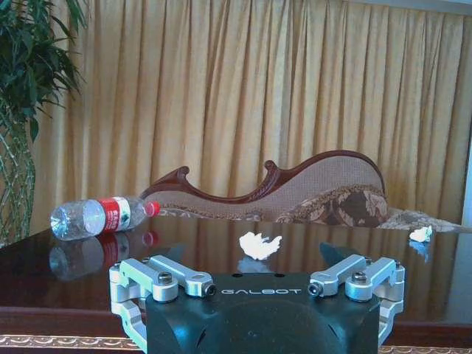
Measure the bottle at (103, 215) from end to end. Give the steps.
Physical span ≈ 19.9 cm
Edge pixels: (51, 224), (159, 207)
Span in pixels = √((159 - 51)² + (224 - 207)²) = 109 px
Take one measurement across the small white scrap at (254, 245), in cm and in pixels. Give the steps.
Physical span ≈ 6.3 cm
Edge pixels: (239, 243), (277, 249)
Span in pixels = √((277 - 239)² + (249 - 243)²) = 38 px
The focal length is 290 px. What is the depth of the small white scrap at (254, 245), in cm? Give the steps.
Distance = focal length · physical span / span in pixels = 290 · 6.3 / 38 = 48.1 cm
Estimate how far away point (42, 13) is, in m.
1.714
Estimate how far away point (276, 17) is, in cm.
235.3
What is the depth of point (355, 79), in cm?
249.1
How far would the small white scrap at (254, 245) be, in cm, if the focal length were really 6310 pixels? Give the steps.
Distance = focal length · physical span / span in pixels = 6310 · 6.3 / 38 = 1046.1 cm
